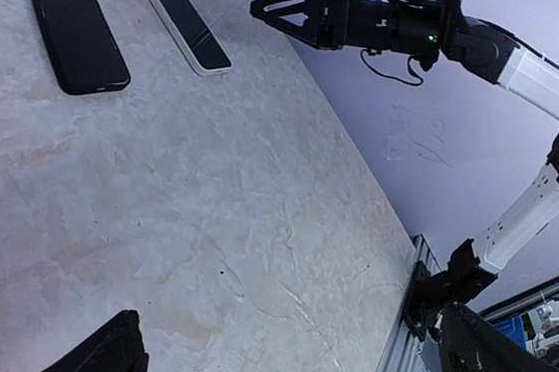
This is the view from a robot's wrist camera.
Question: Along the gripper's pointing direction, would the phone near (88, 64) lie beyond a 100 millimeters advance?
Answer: Yes.

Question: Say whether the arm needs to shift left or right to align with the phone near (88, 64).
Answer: Left, I think.

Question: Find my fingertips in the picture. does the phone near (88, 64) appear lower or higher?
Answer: In the picture, the phone near (88, 64) appears higher than the fingertips.

